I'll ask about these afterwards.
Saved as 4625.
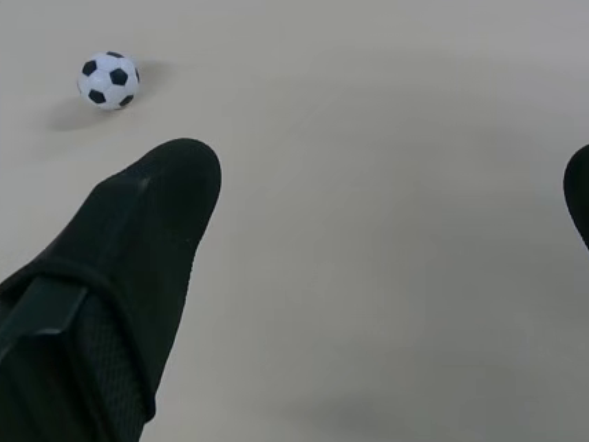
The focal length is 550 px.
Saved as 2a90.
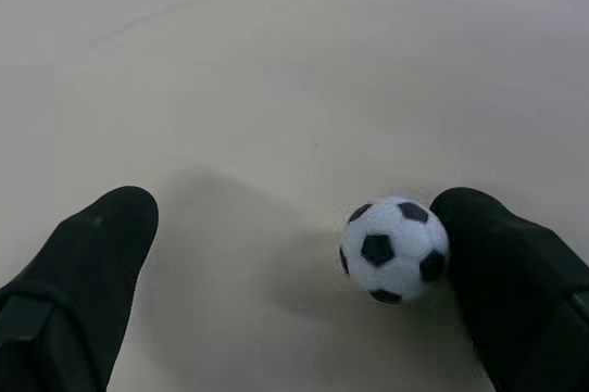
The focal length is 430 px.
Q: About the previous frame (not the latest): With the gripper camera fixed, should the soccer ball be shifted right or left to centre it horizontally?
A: right
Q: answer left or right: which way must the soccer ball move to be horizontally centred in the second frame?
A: left
